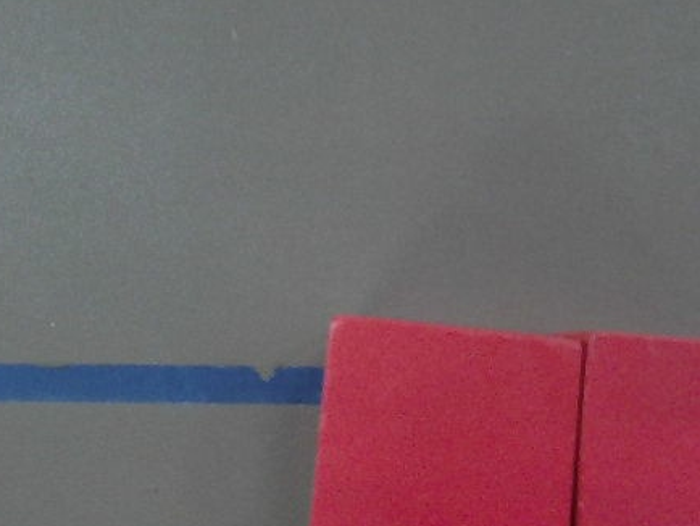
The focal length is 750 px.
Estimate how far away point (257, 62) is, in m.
0.204
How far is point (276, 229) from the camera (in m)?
0.201
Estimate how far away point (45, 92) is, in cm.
20.5
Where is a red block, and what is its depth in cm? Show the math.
Pixel: (450, 447)
Edges: (318, 440), (575, 465)
Apparent size = sqrt((575 - 318)^2 + (465 - 440)^2) = 258 px
Actual size ≈ 5.1 cm
Distance = focal length * actual size / apparent size = 750 * 5.1 / 258 = 14.8 cm
